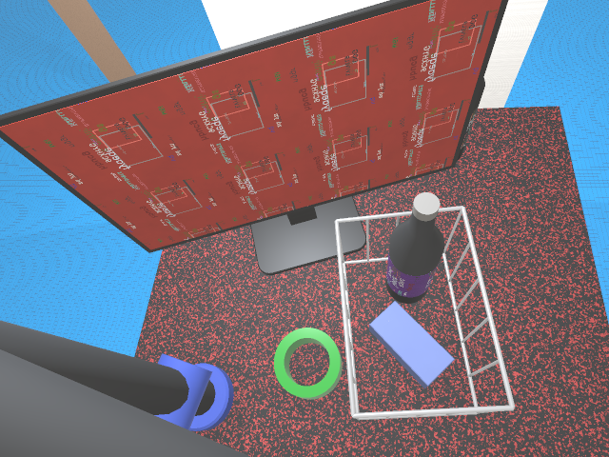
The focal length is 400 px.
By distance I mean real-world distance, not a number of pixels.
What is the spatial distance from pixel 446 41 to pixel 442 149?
0.232 m

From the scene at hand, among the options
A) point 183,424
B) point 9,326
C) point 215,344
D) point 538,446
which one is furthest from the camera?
point 215,344

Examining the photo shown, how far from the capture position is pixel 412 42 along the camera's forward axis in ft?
1.554

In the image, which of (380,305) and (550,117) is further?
(550,117)

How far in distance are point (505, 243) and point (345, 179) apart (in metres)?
0.325

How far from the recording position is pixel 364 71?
0.496 m

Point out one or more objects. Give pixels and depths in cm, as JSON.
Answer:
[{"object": "monitor", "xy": [271, 129], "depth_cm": 54.8}, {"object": "block", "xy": [410, 344], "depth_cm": 64.6}, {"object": "bottle", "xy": [415, 251], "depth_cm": 54.2}]

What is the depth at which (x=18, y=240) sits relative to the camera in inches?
80.99

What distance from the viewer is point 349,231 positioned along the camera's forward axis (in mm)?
793

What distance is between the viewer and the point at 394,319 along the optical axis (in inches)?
26.24

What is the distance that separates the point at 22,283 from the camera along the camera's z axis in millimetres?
1941

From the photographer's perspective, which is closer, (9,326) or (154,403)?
(9,326)

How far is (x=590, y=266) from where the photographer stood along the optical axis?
70.7cm

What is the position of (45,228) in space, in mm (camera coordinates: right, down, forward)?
(-1329, -2, 2066)

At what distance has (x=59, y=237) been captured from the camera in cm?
202.7

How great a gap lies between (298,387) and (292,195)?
12.47 inches

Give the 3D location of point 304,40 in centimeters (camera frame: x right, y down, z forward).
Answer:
(-0.1, -20.4, 43.8)

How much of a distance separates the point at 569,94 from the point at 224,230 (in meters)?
1.970
